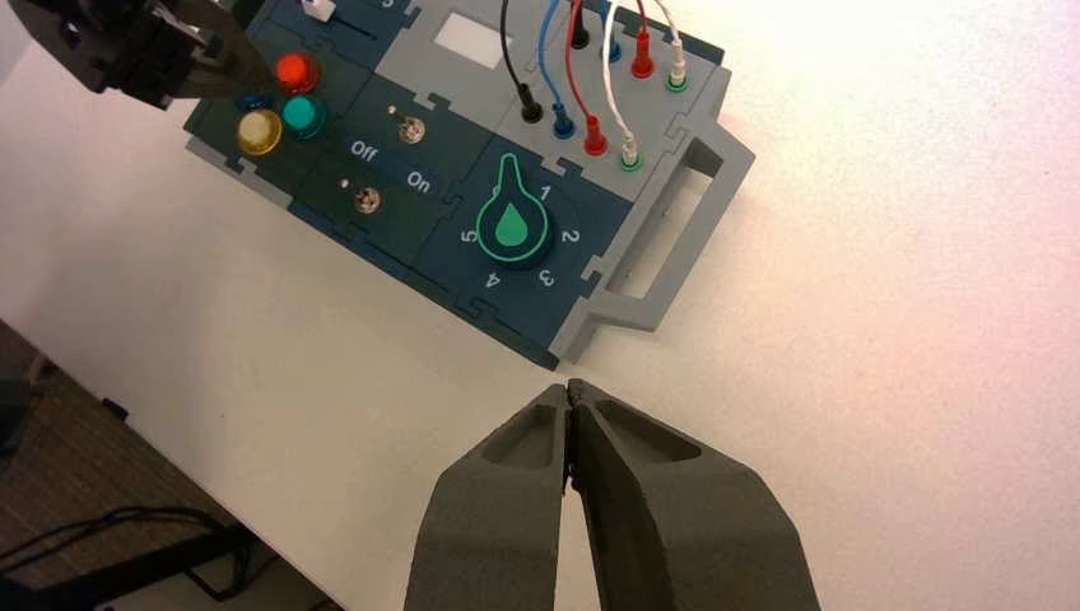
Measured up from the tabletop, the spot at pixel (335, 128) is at 87 mm.
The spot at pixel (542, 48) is 88 mm above the tabletop.
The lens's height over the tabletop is 394 mm.
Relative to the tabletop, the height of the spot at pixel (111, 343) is 0 mm.
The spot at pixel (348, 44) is 87 mm above the tabletop.
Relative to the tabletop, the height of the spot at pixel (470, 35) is 87 mm.
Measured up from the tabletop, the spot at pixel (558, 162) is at 87 mm.
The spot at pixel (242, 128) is 96 mm above the tabletop.
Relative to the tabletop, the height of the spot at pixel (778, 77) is 0 mm.
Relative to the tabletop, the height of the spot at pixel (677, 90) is 89 mm.
